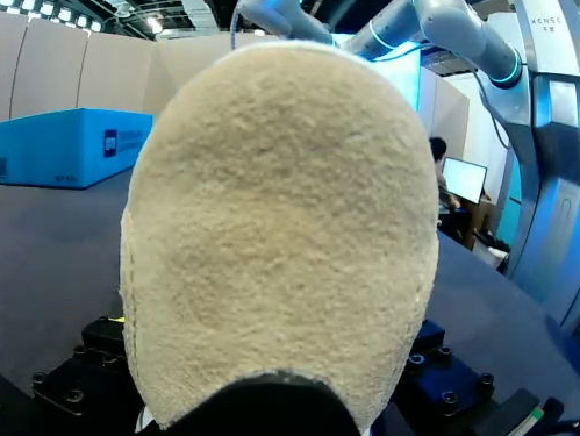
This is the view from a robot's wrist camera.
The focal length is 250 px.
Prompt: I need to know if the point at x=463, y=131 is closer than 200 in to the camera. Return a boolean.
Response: true

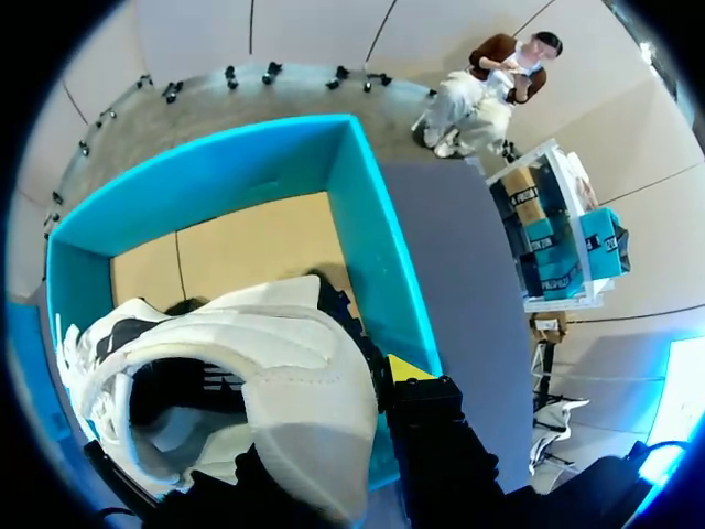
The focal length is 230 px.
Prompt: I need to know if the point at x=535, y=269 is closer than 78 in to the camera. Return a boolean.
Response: true

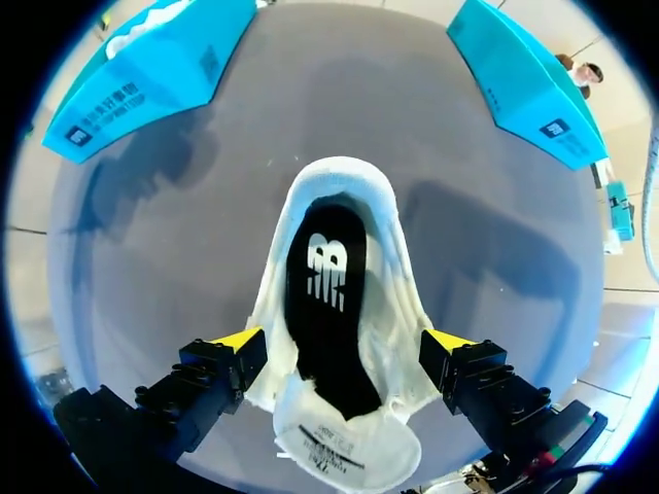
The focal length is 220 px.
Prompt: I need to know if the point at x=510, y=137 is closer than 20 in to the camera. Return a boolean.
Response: true

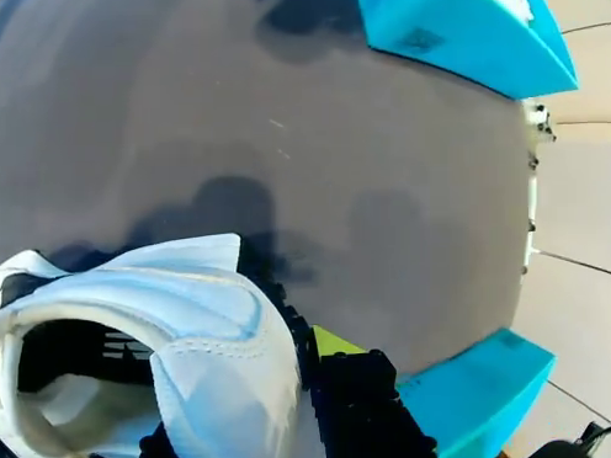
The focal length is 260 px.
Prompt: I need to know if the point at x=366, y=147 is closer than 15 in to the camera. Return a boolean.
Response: true

